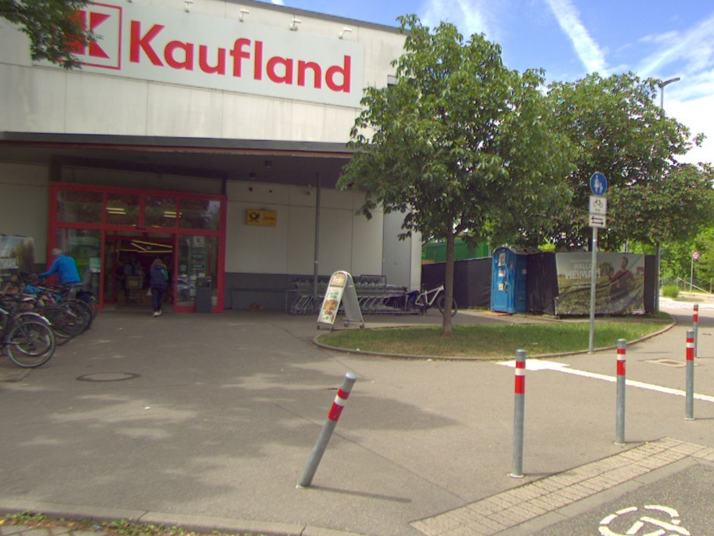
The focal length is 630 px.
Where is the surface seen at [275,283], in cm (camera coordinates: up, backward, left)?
(-53, -2268, 285)

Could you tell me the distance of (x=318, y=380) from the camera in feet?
28.3

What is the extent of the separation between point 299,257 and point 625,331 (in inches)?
478

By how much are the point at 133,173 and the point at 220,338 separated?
10350mm

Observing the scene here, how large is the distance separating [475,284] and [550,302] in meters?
4.66

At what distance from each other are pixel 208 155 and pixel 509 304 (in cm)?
1047

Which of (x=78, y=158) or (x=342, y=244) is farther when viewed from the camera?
(x=342, y=244)

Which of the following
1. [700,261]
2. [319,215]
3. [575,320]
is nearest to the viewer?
[575,320]

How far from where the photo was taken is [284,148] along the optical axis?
17.4 m

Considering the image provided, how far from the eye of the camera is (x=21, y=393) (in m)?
7.61

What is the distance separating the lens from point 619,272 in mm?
19456

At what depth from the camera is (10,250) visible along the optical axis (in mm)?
16413

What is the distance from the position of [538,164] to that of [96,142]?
12.2 m

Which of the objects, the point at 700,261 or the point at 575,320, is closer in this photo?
the point at 575,320

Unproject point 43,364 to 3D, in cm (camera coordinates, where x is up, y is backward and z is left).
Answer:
(-140, -994, 473)

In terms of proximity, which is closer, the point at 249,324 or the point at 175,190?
the point at 249,324

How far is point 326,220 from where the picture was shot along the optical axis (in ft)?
76.3

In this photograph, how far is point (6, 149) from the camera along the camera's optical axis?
739 inches

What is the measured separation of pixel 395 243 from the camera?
2399 cm

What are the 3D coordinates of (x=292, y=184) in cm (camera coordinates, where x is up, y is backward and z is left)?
(285, -2289, 228)

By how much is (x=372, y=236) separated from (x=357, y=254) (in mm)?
876

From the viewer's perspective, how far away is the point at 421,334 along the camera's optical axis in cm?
1374

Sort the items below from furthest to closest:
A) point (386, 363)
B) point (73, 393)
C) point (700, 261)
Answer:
1. point (700, 261)
2. point (386, 363)
3. point (73, 393)
